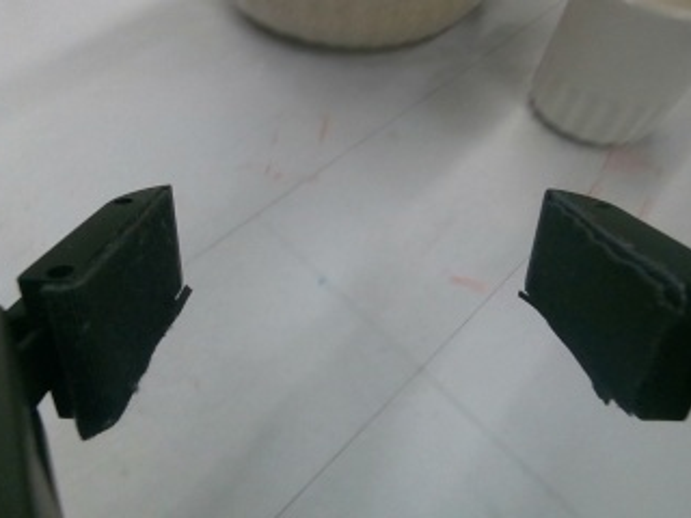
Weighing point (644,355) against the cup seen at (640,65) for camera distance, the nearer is point (644,355).
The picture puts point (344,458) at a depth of 151 millimeters.
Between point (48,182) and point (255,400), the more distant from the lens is point (48,182).
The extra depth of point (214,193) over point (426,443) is 50 millimeters.
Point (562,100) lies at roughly 219 millimeters from the camera.
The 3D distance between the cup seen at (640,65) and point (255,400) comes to 196 millimeters.
